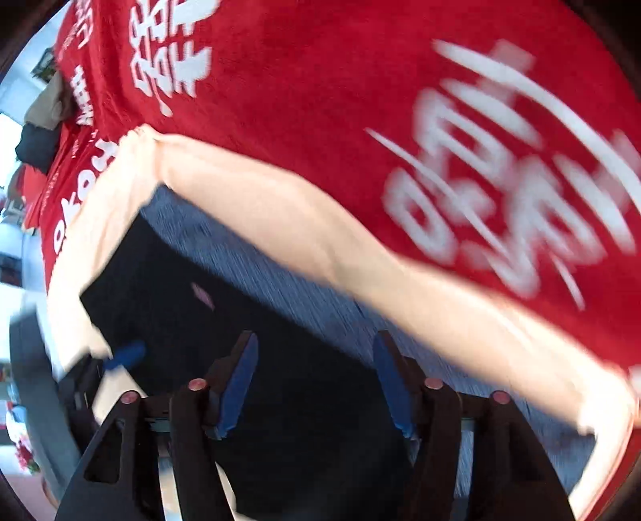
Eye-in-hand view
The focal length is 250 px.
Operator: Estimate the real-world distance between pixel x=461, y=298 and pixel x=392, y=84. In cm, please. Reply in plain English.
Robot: roughly 15.9 centimetres
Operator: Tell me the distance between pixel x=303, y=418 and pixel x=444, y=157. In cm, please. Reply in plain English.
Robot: roughly 21.5 centimetres
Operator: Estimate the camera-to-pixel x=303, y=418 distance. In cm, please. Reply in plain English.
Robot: Its depth is about 17.7 centimetres.
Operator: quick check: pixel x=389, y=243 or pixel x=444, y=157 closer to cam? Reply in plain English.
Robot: Pixel x=444, y=157 is closer to the camera.
